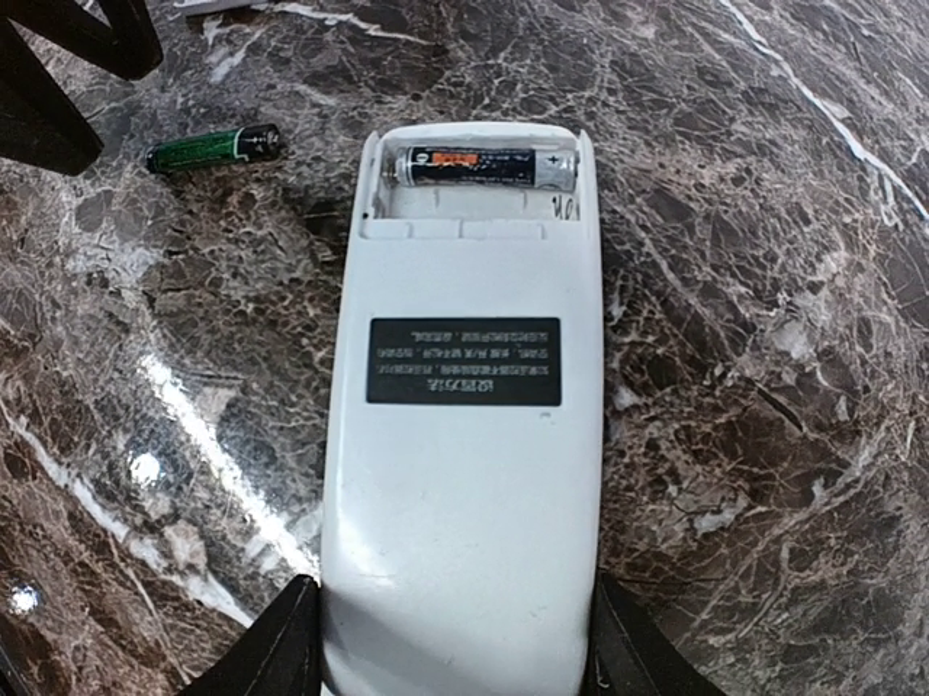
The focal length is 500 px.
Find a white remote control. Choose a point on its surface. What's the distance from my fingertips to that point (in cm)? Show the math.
Where the fingertips would meet: at (452, 601), depth ≈ 9.4 cm
White remote control: at (462, 480), depth ≈ 8.9 cm
Ahead = object depth − fingertip depth = 8.9 − 9.4 = -0.5 cm
Right of the fingertips ≈ 0.2 cm
Down from the fingertips ≈ -2.8 cm
Distance = √(ahead² + right² + down²) = √((-0.5)² + 0.2² + (-2.8)²) = 2.9 cm
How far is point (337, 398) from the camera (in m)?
0.10
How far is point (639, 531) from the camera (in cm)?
10.2
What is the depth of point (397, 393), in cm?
9.4
